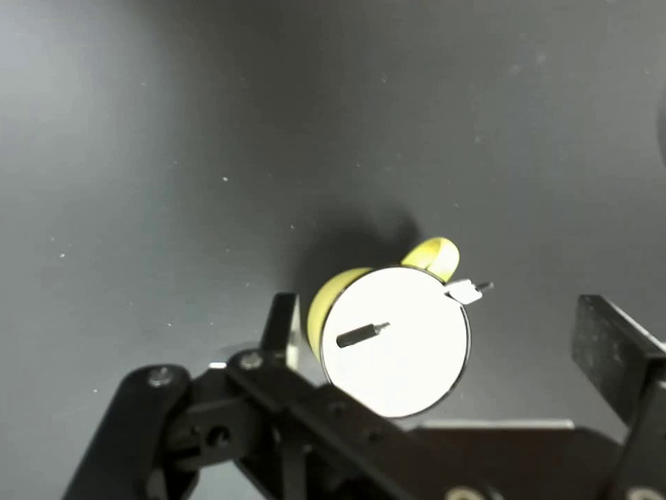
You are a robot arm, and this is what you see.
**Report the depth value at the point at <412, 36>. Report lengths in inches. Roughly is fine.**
The point at <412, 36> sits about 16 inches away.

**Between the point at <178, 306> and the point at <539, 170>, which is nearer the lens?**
The nearer one is the point at <178, 306>.

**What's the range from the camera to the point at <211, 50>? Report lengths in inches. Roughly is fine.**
15 inches from the camera.

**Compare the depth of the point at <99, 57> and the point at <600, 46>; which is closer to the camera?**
The point at <99, 57>, it seems.

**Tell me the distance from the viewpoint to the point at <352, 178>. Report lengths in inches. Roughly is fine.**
Roughly 15 inches from the viewpoint.

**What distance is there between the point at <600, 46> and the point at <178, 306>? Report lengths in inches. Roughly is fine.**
It's about 16 inches.

